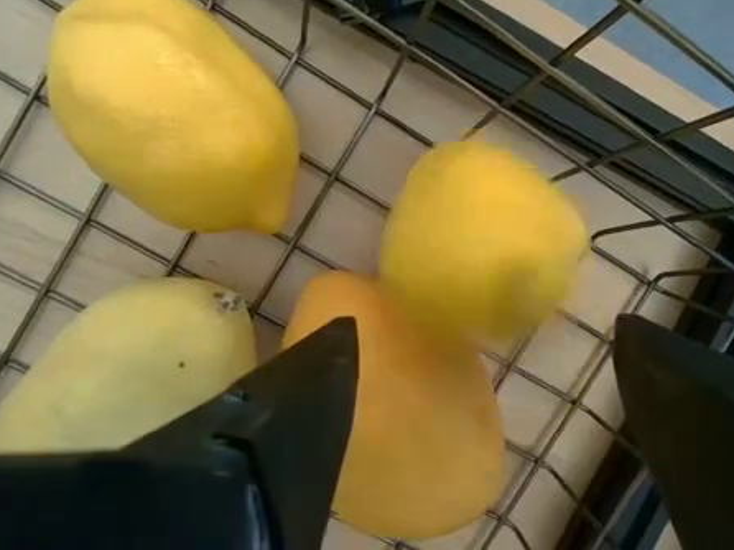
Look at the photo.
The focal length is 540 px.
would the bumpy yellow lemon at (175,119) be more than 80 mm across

no

